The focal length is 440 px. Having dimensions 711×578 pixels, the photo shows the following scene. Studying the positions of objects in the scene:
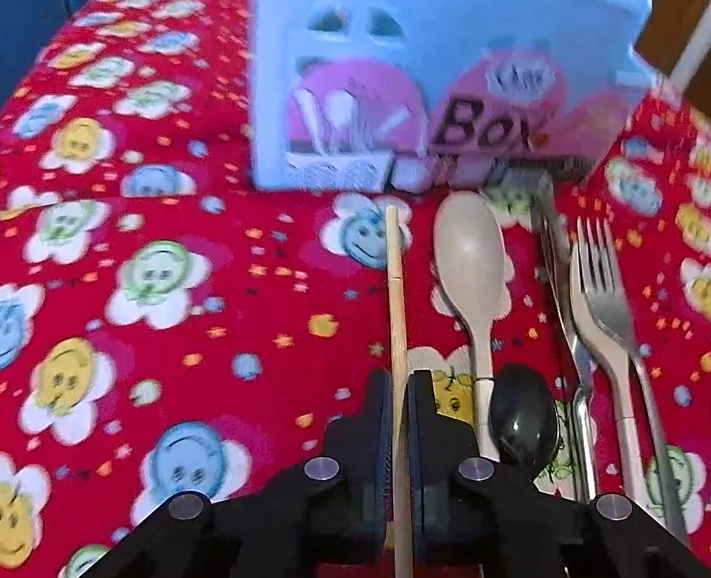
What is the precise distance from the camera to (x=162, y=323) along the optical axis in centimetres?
14.5

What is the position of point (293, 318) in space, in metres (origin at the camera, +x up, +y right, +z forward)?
(-0.010, -0.022, 0.151)

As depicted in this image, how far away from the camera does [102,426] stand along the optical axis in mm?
123

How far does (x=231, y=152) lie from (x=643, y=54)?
1577 millimetres

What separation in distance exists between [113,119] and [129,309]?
121 mm

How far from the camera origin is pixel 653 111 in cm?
27.3

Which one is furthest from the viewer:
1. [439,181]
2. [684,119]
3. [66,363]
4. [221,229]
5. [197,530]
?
[684,119]

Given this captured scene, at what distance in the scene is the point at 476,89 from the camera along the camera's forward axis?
147 mm

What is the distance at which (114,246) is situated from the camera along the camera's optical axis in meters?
0.16

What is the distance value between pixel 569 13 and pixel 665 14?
4.914ft

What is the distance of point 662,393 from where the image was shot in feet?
0.47

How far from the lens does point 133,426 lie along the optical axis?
12.5 centimetres

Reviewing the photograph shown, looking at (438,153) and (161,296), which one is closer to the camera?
(161,296)

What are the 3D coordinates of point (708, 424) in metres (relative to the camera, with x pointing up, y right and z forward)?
(-0.060, 0.147, 0.135)

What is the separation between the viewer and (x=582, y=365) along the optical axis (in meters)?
0.15

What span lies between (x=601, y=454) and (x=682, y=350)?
0.232ft

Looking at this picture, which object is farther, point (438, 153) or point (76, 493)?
point (438, 153)

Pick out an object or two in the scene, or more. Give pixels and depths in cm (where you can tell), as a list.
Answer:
- wooden chopstick (395, 294)
- fork (605, 294): 16.4 cm
- beige spoon (471, 258): 16.4 cm
- red flower-print cloth (79, 279): 14.9 cm
- light blue utensil box (428, 65): 13.7 cm
- knife (563, 294): 16.3 cm
